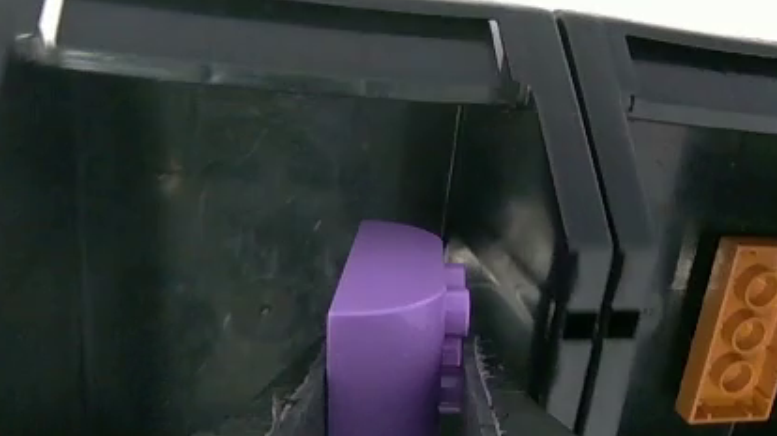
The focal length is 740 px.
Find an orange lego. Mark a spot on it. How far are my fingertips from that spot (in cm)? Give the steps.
Where the fingertips would meet: at (399, 350), depth: about 14.9 cm
Orange lego: at (759, 286), depth: about 24.0 cm
Forward = object depth - fingertip depth = 24.0 - 14.9 = 9.1 cm
Right of the fingertips: about 11.4 cm
Down from the fingertips: about -0.9 cm
Distance = sqrt(forward^2 + right^2 + down^2) = sqrt(9.1^2 + 11.4^2 + (-0.9)^2) = 14.6 cm
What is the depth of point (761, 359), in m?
0.250
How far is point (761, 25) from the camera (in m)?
0.218
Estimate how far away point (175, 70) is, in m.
0.141
